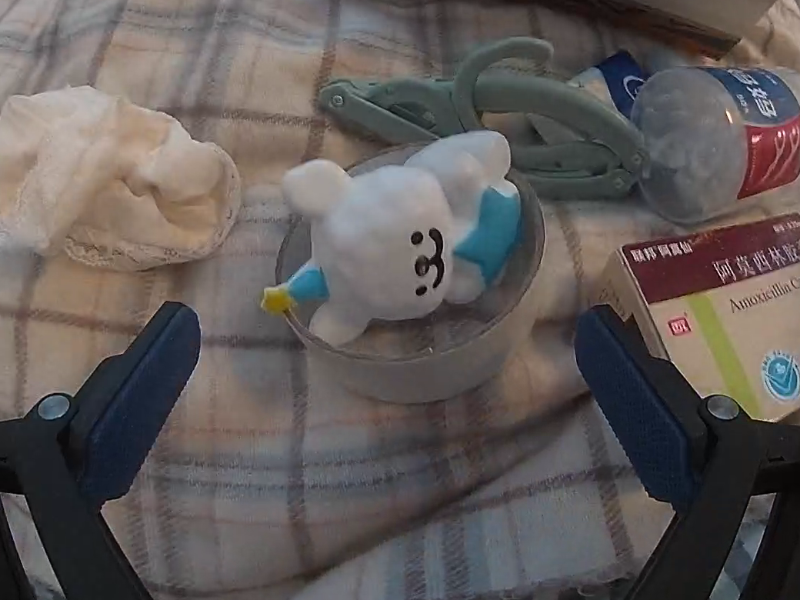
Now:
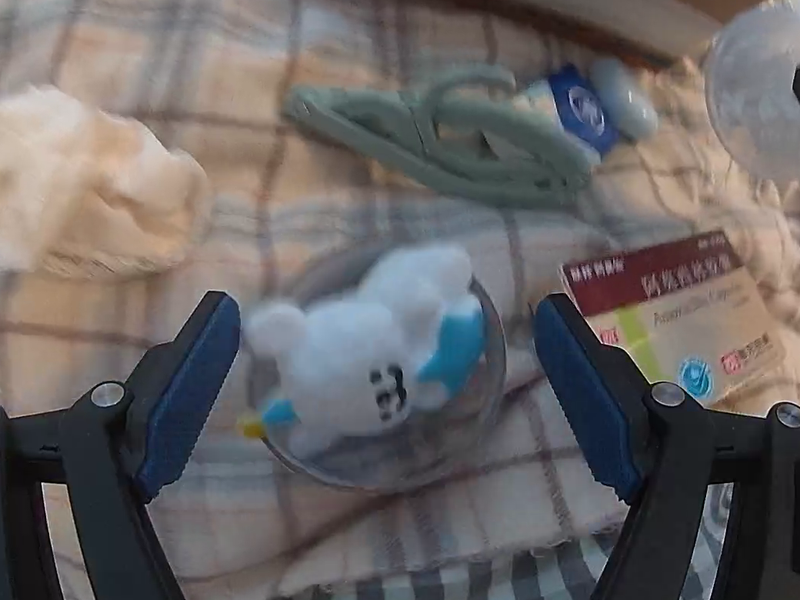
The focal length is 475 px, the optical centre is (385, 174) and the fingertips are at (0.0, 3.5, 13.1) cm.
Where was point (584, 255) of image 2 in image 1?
[647, 239]
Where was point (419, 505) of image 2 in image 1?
[449, 530]
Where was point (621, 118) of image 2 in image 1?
[681, 104]
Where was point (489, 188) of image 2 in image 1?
[540, 179]
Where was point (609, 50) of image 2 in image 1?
[665, 38]
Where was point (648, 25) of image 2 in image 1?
[698, 1]
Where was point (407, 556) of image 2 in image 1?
[428, 587]
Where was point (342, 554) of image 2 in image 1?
[355, 579]
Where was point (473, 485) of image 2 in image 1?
[515, 508]
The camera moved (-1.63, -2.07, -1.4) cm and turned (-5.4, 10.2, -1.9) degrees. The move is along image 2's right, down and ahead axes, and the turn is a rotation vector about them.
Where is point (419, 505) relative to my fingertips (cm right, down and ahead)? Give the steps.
In image 1: (449, 530)
Lens distortion: large, but it has little effect on this depth
Without the rotation = (449, 530) rotated by (5.4, -10.2, 1.9) degrees = (352, 463)
Disparity in x = 352 - 419 = -67 px
Pixels from centre = 352 - 385 = -33 px
Depth = (focal length * move right - pixels from centre * move ahead) / disparity = (475 * (-1.63) - (-33) * (-1.4)) / (-67) = (-774.25 - 46.2) / (-67) = -820.45 / (-67) = 12.2 cm
Right of the camera ~ 1.1 cm
Down from the camera ~ 10.4 cm
From the fingertips = (right, down, depth) - fingertips = (1.1, 10.4, 12.2) - (0.0, 3.5, 13.1) = (1.1, 6.9, -0.9) cm
Between the fingers? no
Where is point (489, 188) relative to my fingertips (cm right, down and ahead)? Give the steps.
In image 1: (540, 179)
Lens distortion: small
Without the rotation = (540, 179) rotated by (5.4, -10.2, 1.9) degrees = (451, 138)
Disparity in y = 138 - 188 = -50 px
Pixels from centre = 138 - 174 = -36 px
Depth = (focal length * move down - pixels from centre * move ahead) / disparity = (475 * (-2.07) - (-36) * (-1.4)) / (-50) = (-983.25 - 50.4) / (-50) = -1033.65 / (-50) = 20.7 cm
Right of the camera = (x - centre x) * depth / focal length = (489 - 385) * 20.7 / 475 = 4.5 cm
Down from the camera = (y - centre y) * depth / focal length = (188 - 174) * 20.7 / 475 = 0.6 cm
From the fingertips = (right, down, depth) - fingertips = (4.5, 0.6, 20.7) - (0.0, 3.5, 13.1) = (4.5, -2.9, 7.6) cm
Between the fingers? no
